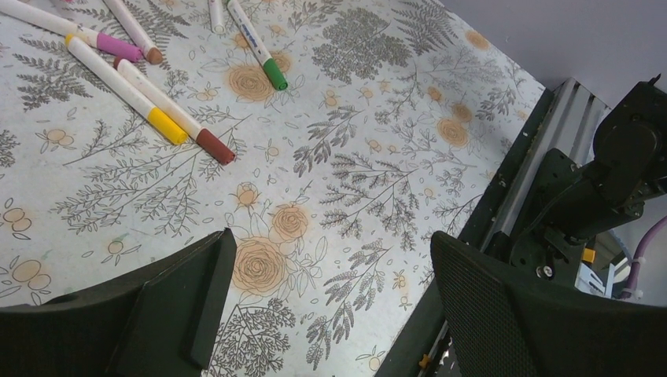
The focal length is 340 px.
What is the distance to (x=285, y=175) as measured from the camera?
27.6 cm

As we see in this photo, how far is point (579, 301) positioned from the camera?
2.67 inches

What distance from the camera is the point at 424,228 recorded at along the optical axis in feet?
0.978

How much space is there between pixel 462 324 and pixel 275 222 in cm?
16.9

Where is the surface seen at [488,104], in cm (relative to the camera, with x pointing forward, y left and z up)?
(42.7, -19.4, 11.2)

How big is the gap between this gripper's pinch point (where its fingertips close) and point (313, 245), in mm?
109

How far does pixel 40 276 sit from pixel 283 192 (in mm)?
156

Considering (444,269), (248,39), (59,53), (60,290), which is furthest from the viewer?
(248,39)

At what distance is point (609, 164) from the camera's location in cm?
27.6

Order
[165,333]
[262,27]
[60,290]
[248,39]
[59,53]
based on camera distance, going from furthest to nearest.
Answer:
[262,27], [248,39], [59,53], [60,290], [165,333]

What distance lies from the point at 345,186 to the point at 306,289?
0.095 metres

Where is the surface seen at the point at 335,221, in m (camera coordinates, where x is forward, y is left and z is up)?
(0.271, 0.000, -0.024)

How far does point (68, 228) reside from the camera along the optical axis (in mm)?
206

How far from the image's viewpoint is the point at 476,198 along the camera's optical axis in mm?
337

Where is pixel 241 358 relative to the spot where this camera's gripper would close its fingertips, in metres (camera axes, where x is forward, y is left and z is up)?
(0.054, 0.055, -0.082)

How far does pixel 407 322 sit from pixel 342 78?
0.247m

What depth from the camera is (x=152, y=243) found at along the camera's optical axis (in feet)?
0.714

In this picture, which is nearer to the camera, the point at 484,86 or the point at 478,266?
the point at 478,266

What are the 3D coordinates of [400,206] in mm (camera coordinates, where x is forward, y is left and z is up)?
(301, -58, -12)

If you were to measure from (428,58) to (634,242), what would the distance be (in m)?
0.326

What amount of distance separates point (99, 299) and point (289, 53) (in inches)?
12.74

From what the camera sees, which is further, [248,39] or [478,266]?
[248,39]

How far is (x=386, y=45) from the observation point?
413 millimetres

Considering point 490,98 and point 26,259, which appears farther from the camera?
point 490,98

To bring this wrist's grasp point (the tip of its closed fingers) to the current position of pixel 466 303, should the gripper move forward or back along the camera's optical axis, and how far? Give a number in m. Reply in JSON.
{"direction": "back", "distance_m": 0.043}

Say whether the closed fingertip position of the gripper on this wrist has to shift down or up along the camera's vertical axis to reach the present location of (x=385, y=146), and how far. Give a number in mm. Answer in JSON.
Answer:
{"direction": "up", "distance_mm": 63}

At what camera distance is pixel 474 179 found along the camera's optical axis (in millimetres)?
350
